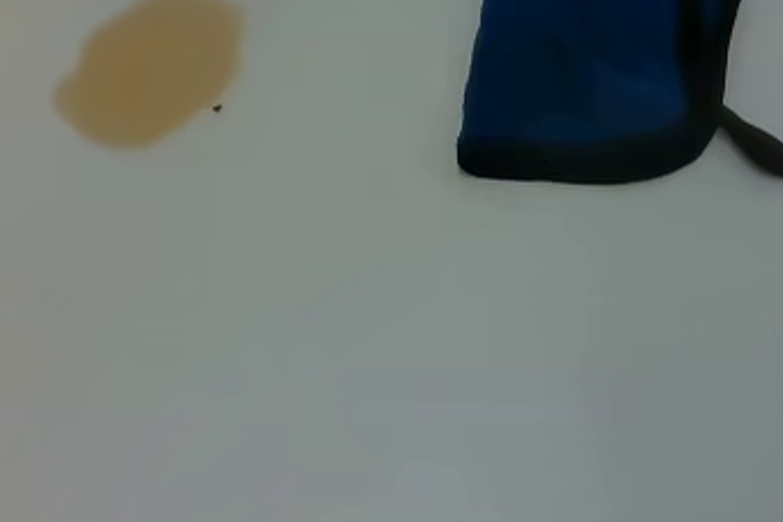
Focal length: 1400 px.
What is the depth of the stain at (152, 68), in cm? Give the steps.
Actual size ~ 8.9 cm
Edges: (62, 115), (240, 23)
Apparent size = sqrt((240 - 62)**2 + (115 - 23)**2) = 200 px
Depth = focal length * actual size / apparent size = 1400 * 8.9 / 200 = 62.3 cm
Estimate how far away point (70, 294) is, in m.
0.560
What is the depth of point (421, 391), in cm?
52.5
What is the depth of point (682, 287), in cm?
54.2
